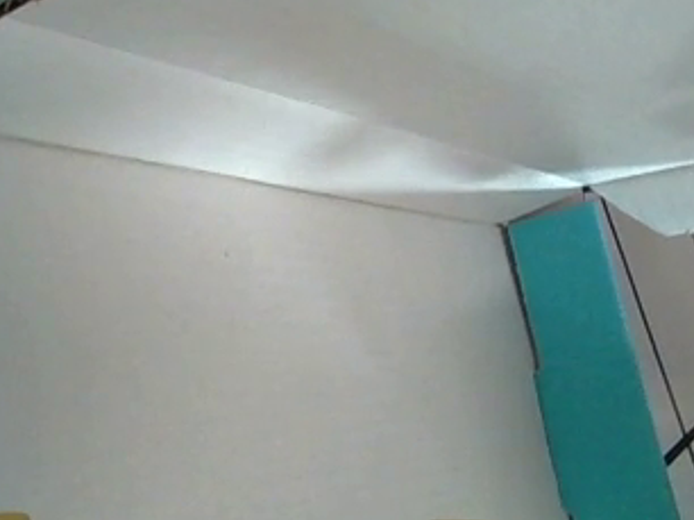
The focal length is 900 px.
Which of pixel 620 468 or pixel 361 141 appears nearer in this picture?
pixel 361 141

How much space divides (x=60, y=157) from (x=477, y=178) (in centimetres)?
11.1

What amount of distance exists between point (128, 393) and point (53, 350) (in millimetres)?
16

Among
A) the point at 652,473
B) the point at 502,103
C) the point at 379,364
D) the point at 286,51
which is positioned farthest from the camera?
the point at 652,473

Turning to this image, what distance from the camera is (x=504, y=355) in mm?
261

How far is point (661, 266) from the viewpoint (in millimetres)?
390

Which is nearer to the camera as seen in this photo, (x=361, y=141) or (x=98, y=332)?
(x=98, y=332)

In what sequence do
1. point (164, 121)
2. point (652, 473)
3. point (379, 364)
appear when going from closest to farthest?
point (164, 121) < point (379, 364) < point (652, 473)

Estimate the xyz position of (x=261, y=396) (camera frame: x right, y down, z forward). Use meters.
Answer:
(-0.017, 0.027, 0.177)

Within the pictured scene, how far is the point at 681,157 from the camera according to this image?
0.233 metres

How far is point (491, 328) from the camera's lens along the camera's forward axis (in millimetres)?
260

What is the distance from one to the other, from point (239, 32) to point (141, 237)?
53mm

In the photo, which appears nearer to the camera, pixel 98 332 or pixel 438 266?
pixel 98 332

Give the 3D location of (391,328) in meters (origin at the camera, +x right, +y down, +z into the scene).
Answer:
(0.010, 0.016, 0.220)

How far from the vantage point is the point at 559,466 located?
0.262 m

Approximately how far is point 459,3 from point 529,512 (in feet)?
0.532

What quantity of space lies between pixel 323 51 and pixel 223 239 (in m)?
0.057

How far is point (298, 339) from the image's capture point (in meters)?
0.191

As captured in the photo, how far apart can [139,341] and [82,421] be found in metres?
0.019

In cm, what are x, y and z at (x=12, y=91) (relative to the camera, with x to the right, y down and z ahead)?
(-5.0, -2.5, 12.8)

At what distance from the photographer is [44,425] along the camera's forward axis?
0.444ft

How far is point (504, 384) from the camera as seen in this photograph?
256 mm

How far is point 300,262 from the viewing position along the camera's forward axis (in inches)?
7.81
